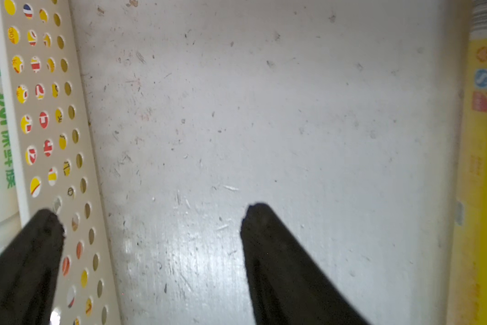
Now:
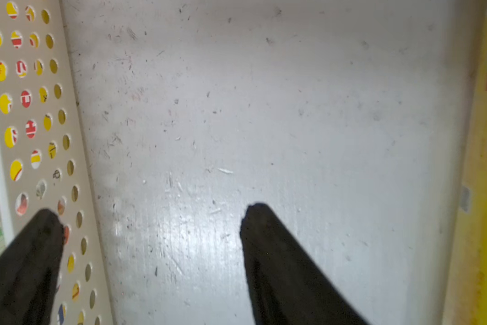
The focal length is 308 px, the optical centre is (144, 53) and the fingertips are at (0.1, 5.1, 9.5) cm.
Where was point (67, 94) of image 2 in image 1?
[80, 114]
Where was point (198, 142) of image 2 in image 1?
[205, 160]
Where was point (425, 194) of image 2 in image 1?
[422, 210]
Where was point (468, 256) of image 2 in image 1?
[464, 269]
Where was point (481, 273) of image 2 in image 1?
[477, 285]
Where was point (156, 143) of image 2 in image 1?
[164, 161]
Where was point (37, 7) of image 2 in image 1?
[53, 34]
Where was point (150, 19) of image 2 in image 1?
[158, 44]
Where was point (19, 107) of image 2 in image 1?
[37, 127]
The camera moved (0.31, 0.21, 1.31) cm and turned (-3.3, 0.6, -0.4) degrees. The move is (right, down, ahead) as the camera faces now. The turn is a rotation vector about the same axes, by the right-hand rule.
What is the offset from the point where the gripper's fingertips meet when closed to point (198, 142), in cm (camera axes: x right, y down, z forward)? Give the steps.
Same point in image 1: (205, 160)
Lens distortion: small
Without the rotation = (205, 160) rotated by (3.3, -0.6, 0.4) degrees = (200, 141)
Disparity in x = 200 - 198 = 2 px, too small to triangulate
Depth ≈ 18.7 cm
Right of the camera ≈ 3.3 cm
Down from the camera ≈ 5.1 cm
From the fingertips = (right, down, depth) - fingertips = (3.3, 5.1, 18.7) - (0.1, 5.1, 9.5) = (3.2, 0.0, 9.2) cm
Would closing now pinch that exact spot? no
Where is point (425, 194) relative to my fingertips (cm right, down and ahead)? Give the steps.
Same point in image 1: (422, 210)
Lens distortion: small
Without the rotation = (422, 210) rotated by (3.3, -0.6, 0.4) degrees = (408, 189)
Disparity in x = 408 - 425 = -17 px
Pixels from centre = 408 - 144 = 264 px
Depth = (focal length × move right - pixels from centre × move ahead) / disparity = (308 × 0.31 - 264 × 1.31) / (-17) = (95.48 - 345.84) / (-17) = -250.36 / (-17) = 14.7 cm
Right of the camera ≈ 13.4 cm
Down from the camera ≈ 6.3 cm
From the fingertips = (right, down, depth) - fingertips = (13.4, 6.3, 14.7) - (0.1, 5.1, 9.5) = (13.3, 1.2, 5.2) cm
Would closing now pinch that exact spot? no
